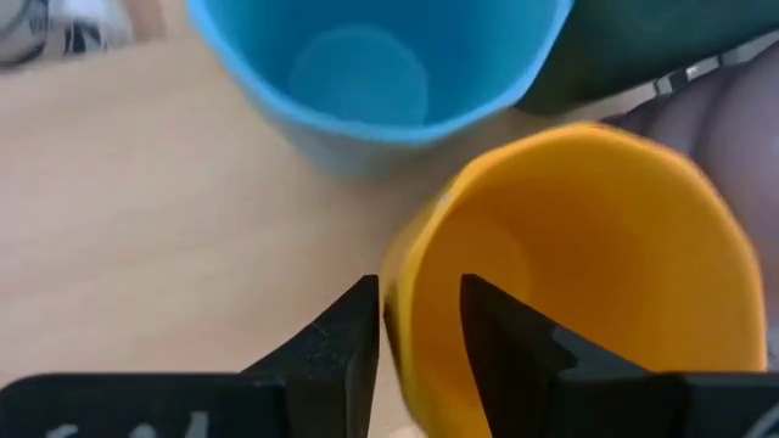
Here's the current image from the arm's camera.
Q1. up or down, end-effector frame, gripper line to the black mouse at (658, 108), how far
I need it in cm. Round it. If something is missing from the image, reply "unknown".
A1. unknown

